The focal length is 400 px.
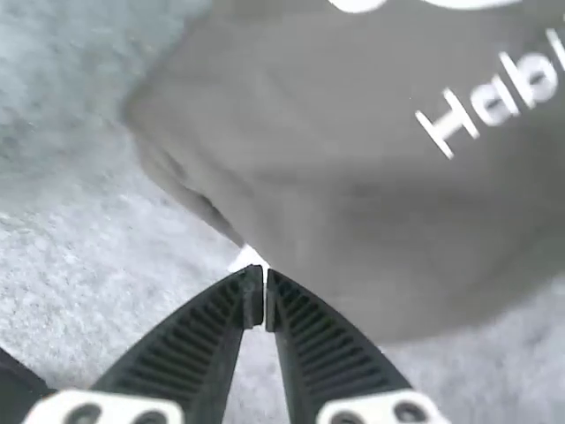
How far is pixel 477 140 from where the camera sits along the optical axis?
0.177 metres

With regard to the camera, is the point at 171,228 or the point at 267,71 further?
the point at 171,228

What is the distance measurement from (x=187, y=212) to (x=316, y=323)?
111mm

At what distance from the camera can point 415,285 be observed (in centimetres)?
21.1

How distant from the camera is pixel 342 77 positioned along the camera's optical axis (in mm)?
168

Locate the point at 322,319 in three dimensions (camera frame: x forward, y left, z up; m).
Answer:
(0.107, -0.009, -0.029)

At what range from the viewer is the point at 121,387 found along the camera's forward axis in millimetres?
80

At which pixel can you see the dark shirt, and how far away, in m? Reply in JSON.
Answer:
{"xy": [372, 177], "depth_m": 0.186}

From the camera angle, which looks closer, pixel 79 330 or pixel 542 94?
pixel 542 94

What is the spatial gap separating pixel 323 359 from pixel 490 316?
16.5 cm

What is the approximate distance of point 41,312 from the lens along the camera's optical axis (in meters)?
0.224

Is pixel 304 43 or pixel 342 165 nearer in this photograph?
pixel 304 43

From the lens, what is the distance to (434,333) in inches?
8.85

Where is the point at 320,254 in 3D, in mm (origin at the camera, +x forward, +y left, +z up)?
(204, -15, -22)

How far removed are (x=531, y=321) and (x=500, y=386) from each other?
5.0cm

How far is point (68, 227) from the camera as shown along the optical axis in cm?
20.1

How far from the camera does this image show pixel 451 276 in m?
0.209

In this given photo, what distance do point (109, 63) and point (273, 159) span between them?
0.079 metres
